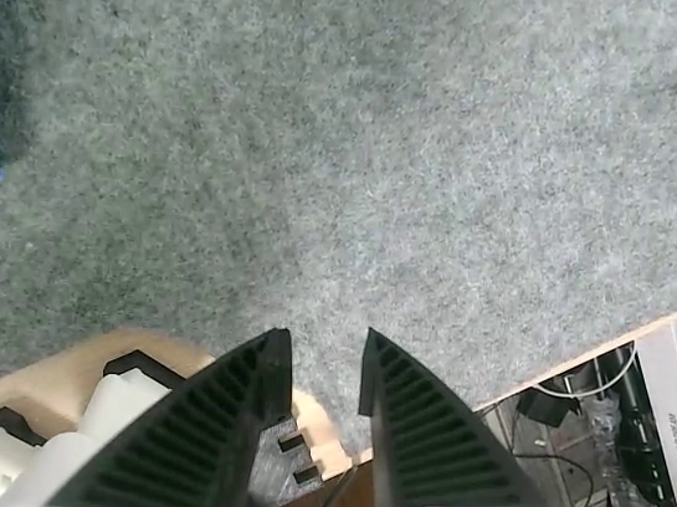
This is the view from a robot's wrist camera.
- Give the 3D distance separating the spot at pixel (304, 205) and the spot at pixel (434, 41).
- Roughly 7.9 cm
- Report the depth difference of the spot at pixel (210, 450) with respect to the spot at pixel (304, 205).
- Roughly -12.4 cm
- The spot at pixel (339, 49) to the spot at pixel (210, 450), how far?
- Roughly 15.9 cm
